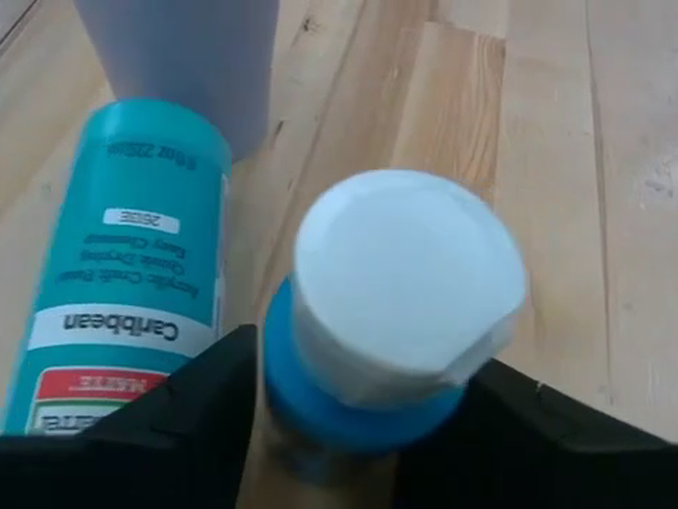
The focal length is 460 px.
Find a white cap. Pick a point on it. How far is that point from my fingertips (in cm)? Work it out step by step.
Where the fingertips would meet: at (344, 339), depth ≈ 11.0 cm
White cap: at (410, 273), depth ≈ 4.7 cm
Ahead = object depth - fingertip depth = 4.7 - 11.0 = -6.3 cm
Right of the fingertips ≈ 0.1 cm
Down from the fingertips ≈ -1.8 cm
Total distance = √(ahead² + right² + down²) = √((-6.3)² + 0.1² + (-1.8)²) = 6.6 cm
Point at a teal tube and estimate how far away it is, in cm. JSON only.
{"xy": [125, 318], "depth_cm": 9.8}
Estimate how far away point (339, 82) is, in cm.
21.2
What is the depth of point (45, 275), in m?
0.110
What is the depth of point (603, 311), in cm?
16.2
